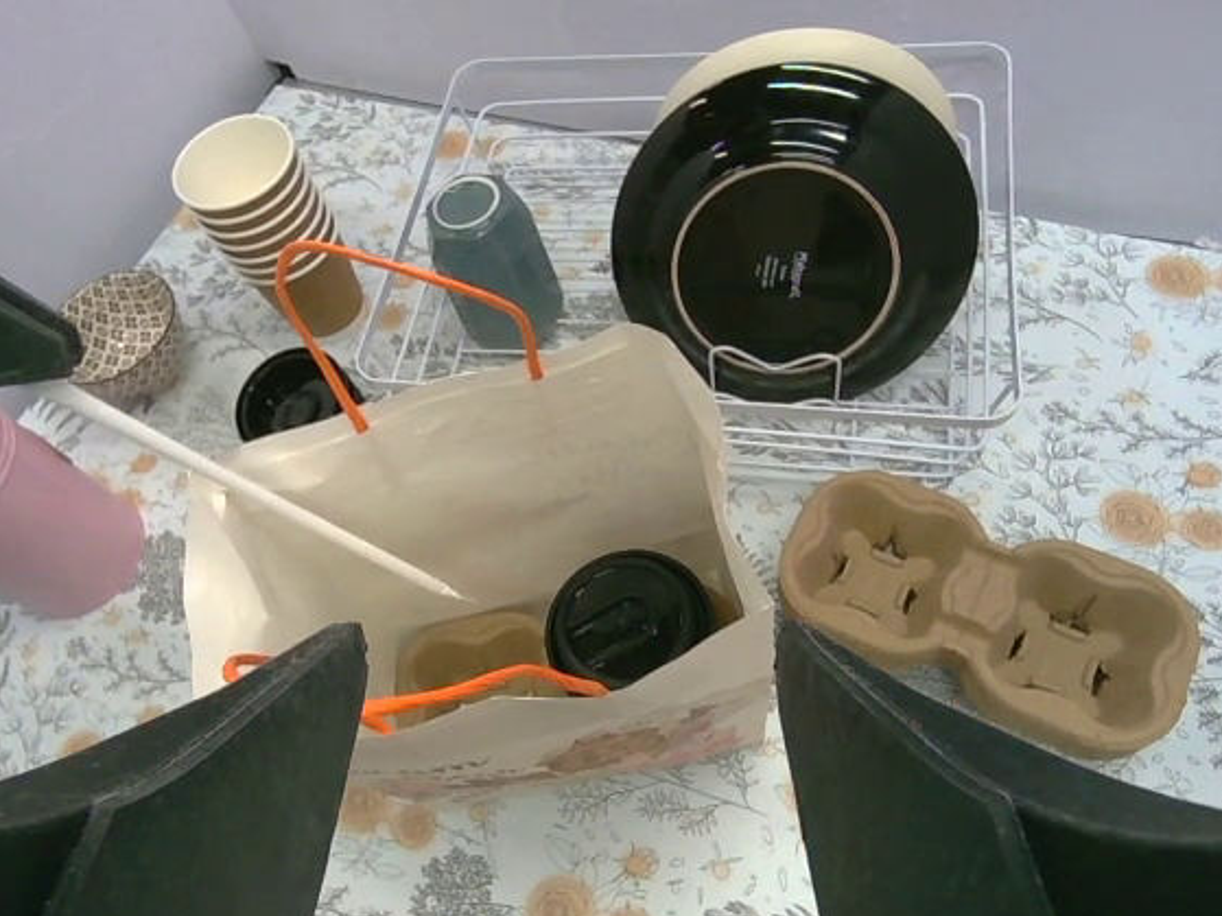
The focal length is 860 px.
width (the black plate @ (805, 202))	0.21 metres
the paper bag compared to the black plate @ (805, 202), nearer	the paper bag
